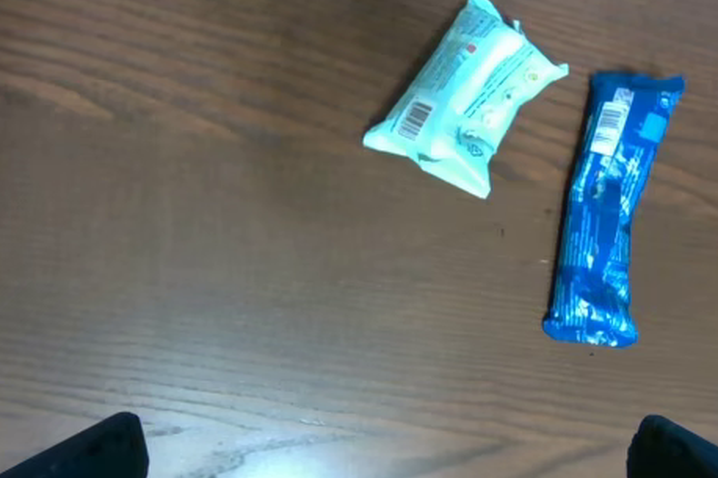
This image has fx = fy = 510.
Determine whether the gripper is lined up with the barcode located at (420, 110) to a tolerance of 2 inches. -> yes
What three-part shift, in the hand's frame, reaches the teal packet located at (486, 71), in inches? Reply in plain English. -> 2.5 inches to the right, 1.6 inches up and 10.5 inches forward, gripper frame.
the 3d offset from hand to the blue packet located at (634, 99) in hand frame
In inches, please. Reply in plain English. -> Travel 6.6 inches to the right, 0.8 inches up and 11.2 inches forward.
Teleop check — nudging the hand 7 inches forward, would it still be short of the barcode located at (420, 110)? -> yes
